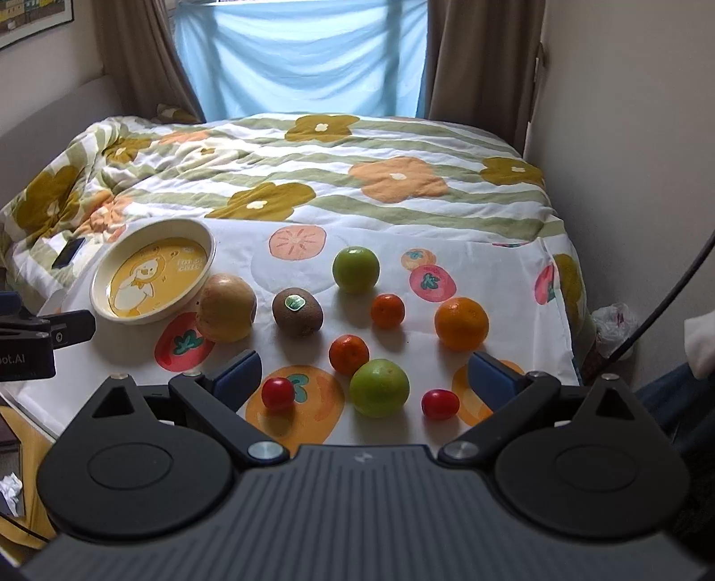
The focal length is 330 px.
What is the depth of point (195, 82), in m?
1.424
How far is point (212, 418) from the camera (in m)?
0.067
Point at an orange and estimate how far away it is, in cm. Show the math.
Position in the image: (460, 317)
Edges: (461, 297), (461, 351)
Apparent span = 351 - 297 = 54 px
True span: about 5.5 cm
Distance from the camera = focal length * true span / apparent span = 330 * 5.5 / 54 = 33.6 cm
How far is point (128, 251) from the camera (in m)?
0.417
